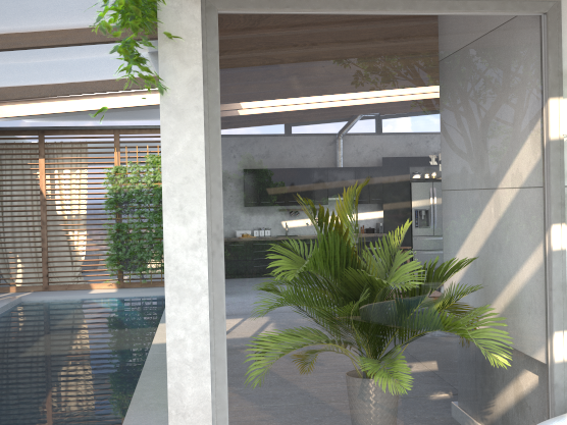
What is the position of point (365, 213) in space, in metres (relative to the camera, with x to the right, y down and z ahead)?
(0.41, 0.01, 4.51)

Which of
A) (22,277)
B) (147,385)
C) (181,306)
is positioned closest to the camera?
(181,306)

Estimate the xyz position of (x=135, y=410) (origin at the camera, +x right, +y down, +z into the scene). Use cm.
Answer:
(-119, 160, 739)

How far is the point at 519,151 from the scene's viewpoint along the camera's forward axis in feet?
15.0

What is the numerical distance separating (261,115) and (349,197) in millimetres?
592

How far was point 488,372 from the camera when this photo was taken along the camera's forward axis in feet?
15.0

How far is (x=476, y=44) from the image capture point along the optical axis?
454 centimetres

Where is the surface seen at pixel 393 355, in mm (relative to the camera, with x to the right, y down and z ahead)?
(553, 720, 4531)

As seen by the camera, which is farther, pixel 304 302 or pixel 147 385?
pixel 147 385

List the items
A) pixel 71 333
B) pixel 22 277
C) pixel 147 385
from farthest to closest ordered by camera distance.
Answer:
1. pixel 22 277
2. pixel 71 333
3. pixel 147 385

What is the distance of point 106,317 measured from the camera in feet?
45.4

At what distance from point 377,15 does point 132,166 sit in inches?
531

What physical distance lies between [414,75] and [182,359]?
1.81 meters

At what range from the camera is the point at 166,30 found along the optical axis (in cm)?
426

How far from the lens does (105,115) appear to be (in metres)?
17.6

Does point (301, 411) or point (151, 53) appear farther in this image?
point (151, 53)

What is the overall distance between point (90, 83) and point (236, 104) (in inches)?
391

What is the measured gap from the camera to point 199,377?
439 centimetres

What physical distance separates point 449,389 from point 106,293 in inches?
516

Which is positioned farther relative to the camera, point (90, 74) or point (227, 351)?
point (90, 74)

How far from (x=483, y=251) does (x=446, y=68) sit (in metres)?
0.95

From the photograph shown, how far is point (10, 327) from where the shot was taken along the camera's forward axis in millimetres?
13041

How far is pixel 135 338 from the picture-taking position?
38.0 feet
